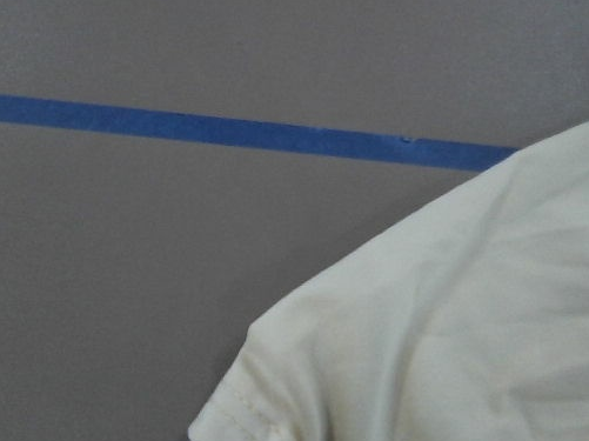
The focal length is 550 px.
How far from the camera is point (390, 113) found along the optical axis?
20.2cm

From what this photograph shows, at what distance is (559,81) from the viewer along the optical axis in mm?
211

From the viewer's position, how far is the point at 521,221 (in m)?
0.191

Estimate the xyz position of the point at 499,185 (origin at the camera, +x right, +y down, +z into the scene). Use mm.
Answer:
(70, -12, 192)

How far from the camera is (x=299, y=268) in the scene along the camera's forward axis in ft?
0.605

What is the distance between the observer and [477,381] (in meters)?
0.175

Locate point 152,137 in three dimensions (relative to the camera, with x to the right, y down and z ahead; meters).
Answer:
(-0.050, -0.030, 0.190)

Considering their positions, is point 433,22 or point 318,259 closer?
point 318,259

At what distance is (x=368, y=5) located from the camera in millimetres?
211

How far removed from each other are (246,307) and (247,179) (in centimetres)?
4.4

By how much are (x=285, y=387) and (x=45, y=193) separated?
0.337ft

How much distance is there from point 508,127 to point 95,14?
0.159 meters

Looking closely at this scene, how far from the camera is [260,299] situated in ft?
0.593

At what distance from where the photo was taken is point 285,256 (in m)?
0.185

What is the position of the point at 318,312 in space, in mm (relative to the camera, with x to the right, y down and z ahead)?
(7, 28, 171)

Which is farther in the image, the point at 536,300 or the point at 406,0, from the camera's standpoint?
the point at 406,0

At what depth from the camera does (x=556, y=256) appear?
18.8 centimetres

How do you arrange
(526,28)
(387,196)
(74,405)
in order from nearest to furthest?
(74,405) < (387,196) < (526,28)

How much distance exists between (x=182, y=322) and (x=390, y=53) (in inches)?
4.89

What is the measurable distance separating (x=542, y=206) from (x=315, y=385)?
0.100 metres

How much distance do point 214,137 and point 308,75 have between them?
0.042 metres

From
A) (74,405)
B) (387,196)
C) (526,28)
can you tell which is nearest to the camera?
(74,405)

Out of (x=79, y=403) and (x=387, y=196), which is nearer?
(x=79, y=403)
